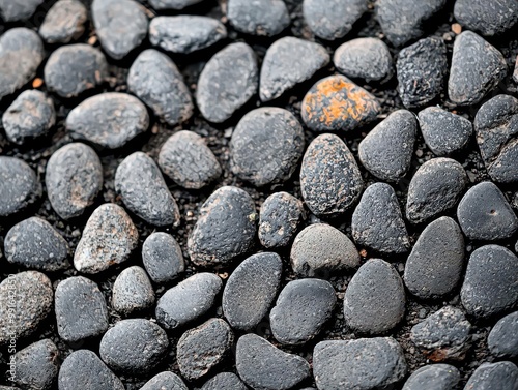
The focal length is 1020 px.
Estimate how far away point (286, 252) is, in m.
0.671
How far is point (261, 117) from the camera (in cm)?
68.9
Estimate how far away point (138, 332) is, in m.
0.656
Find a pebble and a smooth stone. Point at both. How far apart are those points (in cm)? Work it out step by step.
Pebble: pixel (329, 177), depth ~ 66.8 cm
Smooth stone: pixel (108, 119), depth ~ 70.4 cm
Difference across the image ~ 15.5 cm
Depth difference = 70.4 - 66.8 = 3.6 cm
Straight-line distance = sqrt(difference across the image**2 + depth difference**2) = sqrt(15.5**2 + 3.6**2) = 15.9 cm
